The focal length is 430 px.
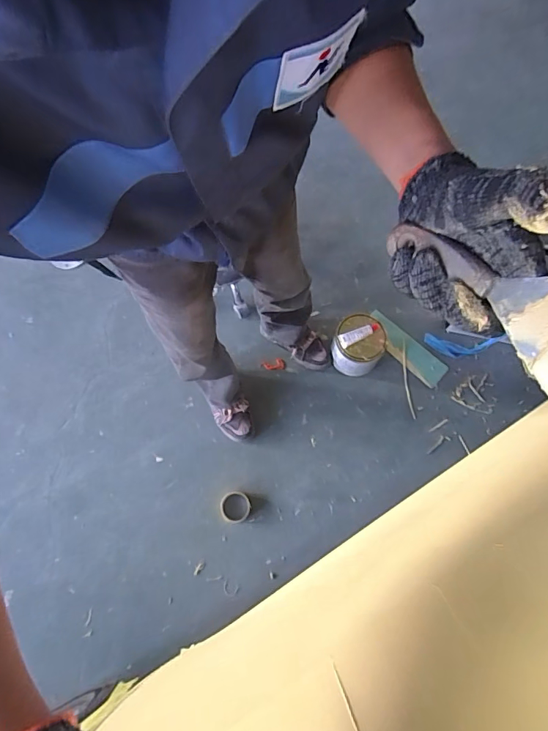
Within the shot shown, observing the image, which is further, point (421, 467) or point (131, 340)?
point (131, 340)

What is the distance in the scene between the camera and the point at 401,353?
1.424 m

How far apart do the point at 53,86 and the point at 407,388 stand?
1310mm

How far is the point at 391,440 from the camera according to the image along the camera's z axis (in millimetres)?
1334

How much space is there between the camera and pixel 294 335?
51.57 inches

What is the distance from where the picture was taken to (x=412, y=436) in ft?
4.376

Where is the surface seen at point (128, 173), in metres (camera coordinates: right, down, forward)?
(-0.104, -0.138, 0.307)

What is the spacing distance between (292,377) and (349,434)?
25.7cm

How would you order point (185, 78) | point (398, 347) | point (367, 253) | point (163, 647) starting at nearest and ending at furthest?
point (185, 78) → point (163, 647) → point (398, 347) → point (367, 253)

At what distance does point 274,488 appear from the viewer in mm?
1288

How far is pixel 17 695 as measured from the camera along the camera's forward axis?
210 millimetres

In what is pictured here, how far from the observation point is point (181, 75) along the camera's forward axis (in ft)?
0.679

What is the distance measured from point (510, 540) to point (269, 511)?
97.5cm

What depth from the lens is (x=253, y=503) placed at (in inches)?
49.94

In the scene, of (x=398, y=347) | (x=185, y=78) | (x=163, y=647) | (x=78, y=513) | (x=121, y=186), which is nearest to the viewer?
(x=185, y=78)

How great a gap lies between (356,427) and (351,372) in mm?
174

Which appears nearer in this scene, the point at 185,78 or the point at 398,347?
the point at 185,78

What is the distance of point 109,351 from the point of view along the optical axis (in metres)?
1.443

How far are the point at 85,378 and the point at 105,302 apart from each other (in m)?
0.279

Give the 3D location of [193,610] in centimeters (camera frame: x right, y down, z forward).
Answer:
(-22.1, 66.9, 117.0)

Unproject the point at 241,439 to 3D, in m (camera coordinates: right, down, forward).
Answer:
(-0.101, 0.231, 1.330)

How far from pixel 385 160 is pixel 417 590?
361 millimetres

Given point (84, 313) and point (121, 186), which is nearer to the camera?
point (121, 186)
